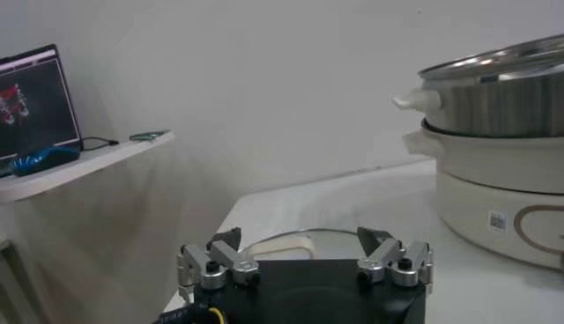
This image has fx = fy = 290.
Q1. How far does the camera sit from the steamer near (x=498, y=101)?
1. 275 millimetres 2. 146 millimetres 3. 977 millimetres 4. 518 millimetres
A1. 1. 275 millimetres

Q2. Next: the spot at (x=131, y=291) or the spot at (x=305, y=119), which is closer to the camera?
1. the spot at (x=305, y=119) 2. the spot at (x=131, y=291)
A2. 1. the spot at (x=305, y=119)

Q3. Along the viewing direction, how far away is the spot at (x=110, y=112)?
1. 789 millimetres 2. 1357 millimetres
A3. 1. 789 millimetres

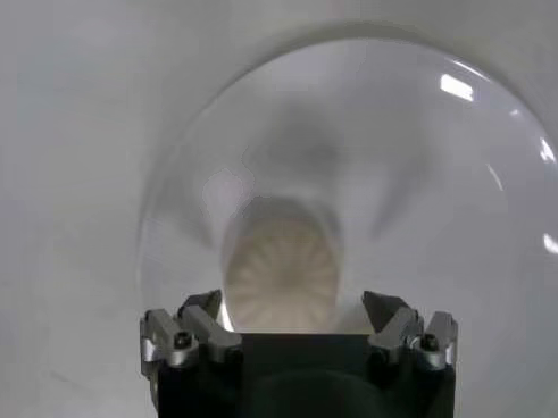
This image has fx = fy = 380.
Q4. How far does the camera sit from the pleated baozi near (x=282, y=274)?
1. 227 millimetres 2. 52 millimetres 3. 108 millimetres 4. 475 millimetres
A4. 1. 227 millimetres

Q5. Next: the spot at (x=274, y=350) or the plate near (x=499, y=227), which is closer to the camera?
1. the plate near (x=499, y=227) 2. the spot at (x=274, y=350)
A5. 2. the spot at (x=274, y=350)

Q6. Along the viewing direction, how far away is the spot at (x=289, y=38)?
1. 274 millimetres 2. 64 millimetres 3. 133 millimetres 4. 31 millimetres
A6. 1. 274 millimetres

